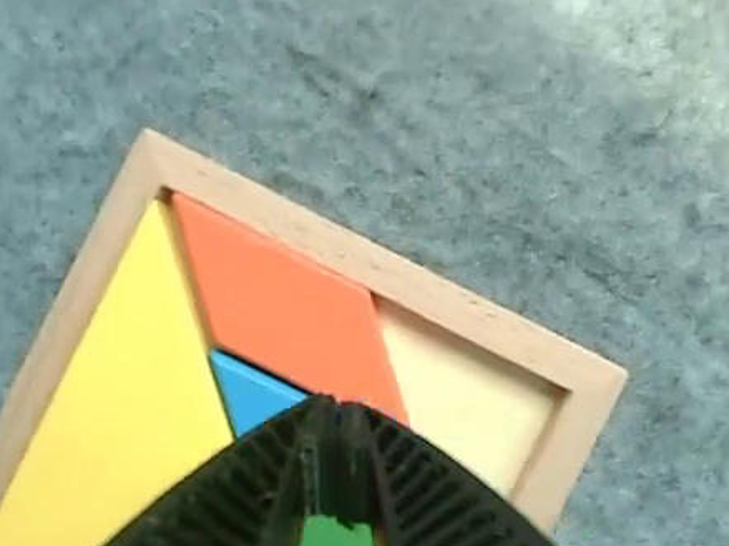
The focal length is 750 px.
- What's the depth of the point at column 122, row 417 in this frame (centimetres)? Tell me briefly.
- Somewhere near 16.7 cm.
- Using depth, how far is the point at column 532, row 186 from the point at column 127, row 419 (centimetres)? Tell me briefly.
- Best guess: 10.5 cm.
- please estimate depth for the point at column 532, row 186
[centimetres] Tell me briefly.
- Its depth is about 17.2 cm.
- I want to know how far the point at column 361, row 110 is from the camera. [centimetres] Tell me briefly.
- Estimated at 17.4 cm.
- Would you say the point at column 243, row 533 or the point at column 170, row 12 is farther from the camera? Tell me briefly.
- The point at column 170, row 12 is further.
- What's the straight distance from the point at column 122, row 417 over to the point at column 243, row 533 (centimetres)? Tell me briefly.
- About 8.2 cm, straight-line.
